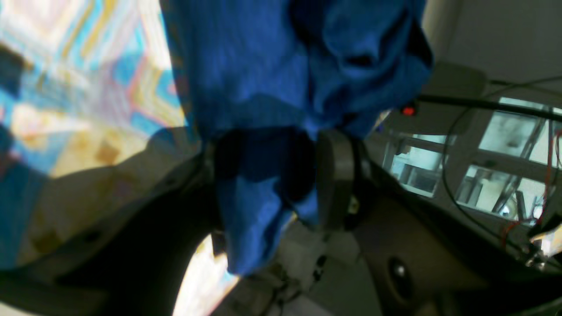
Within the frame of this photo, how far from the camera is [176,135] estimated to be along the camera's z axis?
0.109 meters

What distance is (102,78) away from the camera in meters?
0.081

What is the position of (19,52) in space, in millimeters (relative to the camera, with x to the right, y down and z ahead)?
(-73, -30, 63)

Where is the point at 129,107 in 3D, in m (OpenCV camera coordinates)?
(-0.059, -0.020, 0.090)

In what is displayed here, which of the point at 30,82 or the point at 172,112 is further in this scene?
the point at 172,112

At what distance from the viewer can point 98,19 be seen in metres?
0.075

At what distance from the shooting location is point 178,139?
11.0 centimetres

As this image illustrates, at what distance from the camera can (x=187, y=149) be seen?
4.57 inches

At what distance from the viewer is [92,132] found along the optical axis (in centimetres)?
8.3

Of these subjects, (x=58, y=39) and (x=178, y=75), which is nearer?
(x=58, y=39)

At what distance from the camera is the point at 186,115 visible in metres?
0.107

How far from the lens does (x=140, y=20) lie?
8.4 cm

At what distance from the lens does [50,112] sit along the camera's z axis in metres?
0.072

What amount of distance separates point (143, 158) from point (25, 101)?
0.040m

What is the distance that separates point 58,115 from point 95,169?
2.2cm

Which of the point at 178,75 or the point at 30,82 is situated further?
the point at 178,75

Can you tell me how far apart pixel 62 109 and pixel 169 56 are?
4.0 centimetres

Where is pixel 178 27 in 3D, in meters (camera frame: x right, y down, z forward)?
(-0.041, -0.051, 0.091)

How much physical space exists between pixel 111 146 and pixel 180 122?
0.028 metres
